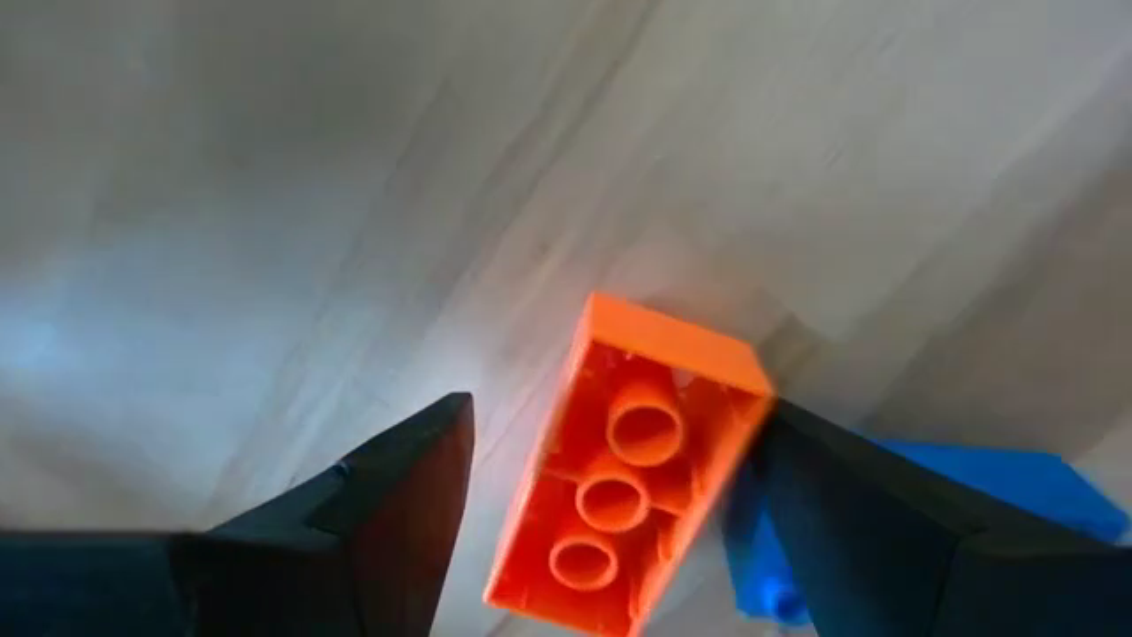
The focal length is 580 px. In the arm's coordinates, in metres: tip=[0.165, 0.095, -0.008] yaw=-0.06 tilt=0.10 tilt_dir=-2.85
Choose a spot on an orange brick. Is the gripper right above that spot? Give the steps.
Orange brick: pixel (630, 469)
Where the gripper would land: (623, 423)
Offset right in the picture ≈ 0.002 m
Offset up in the picture ≈ -0.003 m
Picture right, in the arm's axes = (cos(yaw), sin(yaw)) = (cos(-0.06), sin(-0.06)) = (0.998, -0.060)
Picture up, in the arm's axes = (-sin(yaw), cos(yaw)) = (0.060, 0.998)
Move = offset right · picture right + offset up · picture up = 0.002 · (0.998, -0.060) + (-0.003) · (0.060, 0.998) = (0.002, -0.003) m
New position = tip + move = (0.165, 0.095) + (0.002, -0.003) = (0.167, 0.092) m
Length of the move = √(0.002² + (-0.003)²) = 0.004 m
Lined up (within 0.02 m)? 0.004 < 0.02, so yes
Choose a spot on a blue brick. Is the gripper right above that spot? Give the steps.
Blue brick: pixel (1017, 476)
Where the gripper would land: (623, 423)
Offset right in the picture ≈ 0.077 m
Offset up in the picture ≈ -0.009 m
Picture right, in the arm's axes = (cos(yaw), sin(yaw)) = (cos(-0.06), sin(-0.06)) = (0.998, -0.060)
Picture up, in the arm's axes = (-sin(yaw), cos(yaw)) = (0.060, 0.998)
Move = offset right · picture right + offset up · picture up = 0.077 · (0.998, -0.060) + (-0.009) · (0.060, 0.998) = (0.076, -0.014) m
New position = tip + move = (0.165, 0.095) + (0.076, -0.014) = (0.241, 0.081) m
Length of the move = √(0.076² + (-0.014)²) = 0.077 m
Lined up (within 0.02 m)? 0.077 ≥ 0.02, so no
